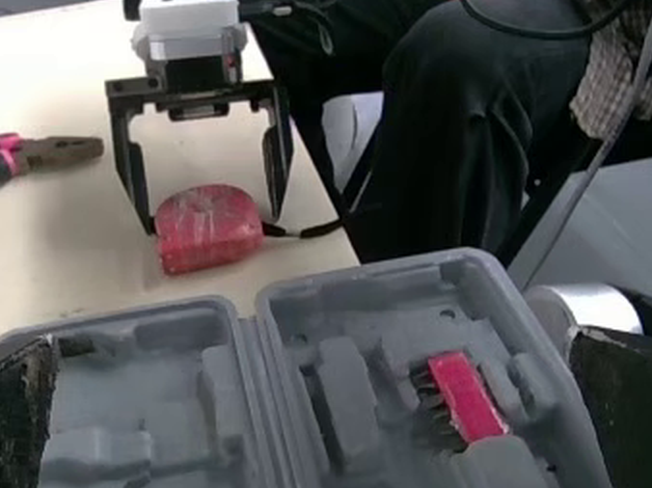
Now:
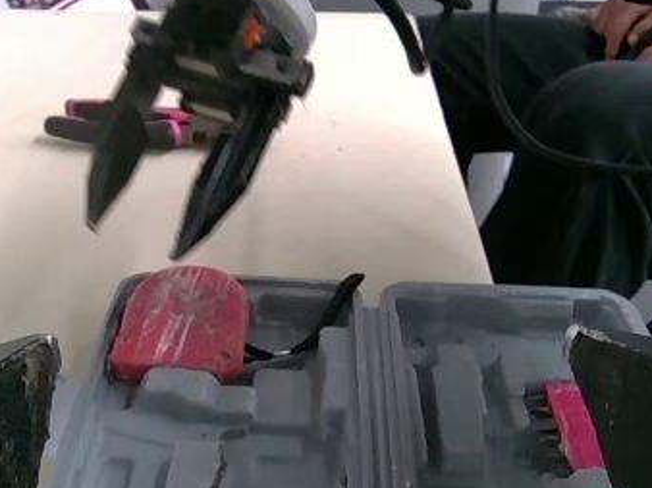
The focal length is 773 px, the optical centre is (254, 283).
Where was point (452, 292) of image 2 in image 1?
[323, 282]
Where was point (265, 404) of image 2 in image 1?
[161, 444]
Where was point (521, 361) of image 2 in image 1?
[401, 339]
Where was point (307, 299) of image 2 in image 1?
[183, 321]
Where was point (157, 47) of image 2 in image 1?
moved
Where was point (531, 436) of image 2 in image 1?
[423, 416]
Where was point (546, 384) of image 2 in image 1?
[428, 359]
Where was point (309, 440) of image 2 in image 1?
[212, 471]
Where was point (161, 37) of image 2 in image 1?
moved
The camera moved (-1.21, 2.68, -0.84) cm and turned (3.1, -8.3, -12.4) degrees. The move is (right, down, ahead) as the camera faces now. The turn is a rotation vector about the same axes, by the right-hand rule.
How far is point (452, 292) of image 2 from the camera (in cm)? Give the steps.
Same point in image 1: (323, 282)
Lens distortion: small
With the camera's turn undone = (323, 282) rotated by (-3.1, 8.3, 12.4) degrees = (432, 352)
Parallax in y = 352 − 292 = 60 px
Pixels from centre = 352 − 283 = 69 px
Depth = (focal length × move down − pixels from centre × move ahead) / parallax = (773 × 2.68 − 69 × (-0.84)) / 60 = (2071.64 − (-57.96)) / 60 = 2129.6 / 60 = 35.5 cm
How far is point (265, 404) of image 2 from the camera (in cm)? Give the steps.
Same point in image 1: (161, 444)
Lens distortion: small
With the camera's turn undone = (161, 444) rotated by (-3.1, 8.3, 12.4) degrees = (235, 474)
Parallax in y = 474 − 404 = 70 px
Pixels from centre = 474 − 283 = 191 px
Depth = (focal length × move down − pixels from centre × move ahead) / parallax = (773 × 2.68 − 191 × (-0.84)) / 70 = (2071.64 − (-160.44)) / 70 = 2232.08 / 70 = 31.9 cm
